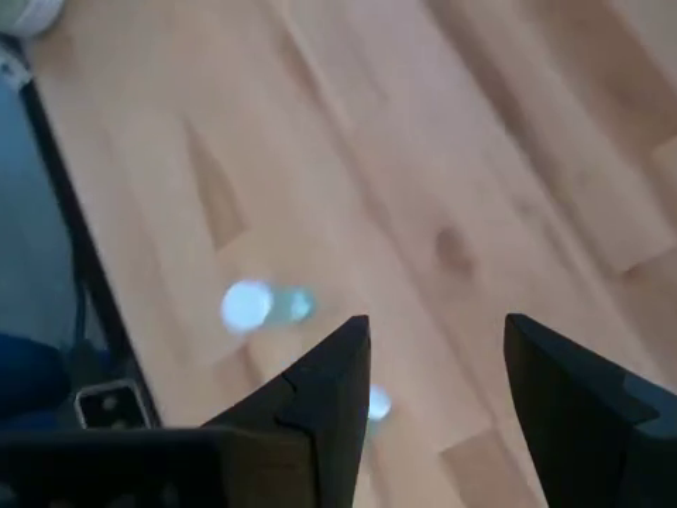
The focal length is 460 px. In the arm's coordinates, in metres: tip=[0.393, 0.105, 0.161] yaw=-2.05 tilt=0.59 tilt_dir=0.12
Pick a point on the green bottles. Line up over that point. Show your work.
Green bottles: at (247, 305)
Spot straight below the gripper: (520, 318)
Offset right in the picture: about -0.137 m
Offset up in the picture: about 0.006 m
Picture right, in the arm's axes = (cos(yaw), sin(yaw)) = (cos(-2.05), sin(-2.05)) = (-0.461, -0.887)
Picture up, in the arm's axes = (-sin(yaw), cos(yaw)) = (0.887, -0.461)
Move = offset right * picture right + offset up * picture up = -0.137 * (-0.461, -0.887) + 0.006 * (0.887, -0.461) = (0.068, 0.119) m
Target = tip + move = (0.393, 0.105) + (0.068, 0.119) = (0.461, 0.224) m
Length of the move = sqrt(0.068^2 + 0.119^2) = 0.137 m
Lined up already (within 0.02 m)? 0.137 >= 0.02, so no
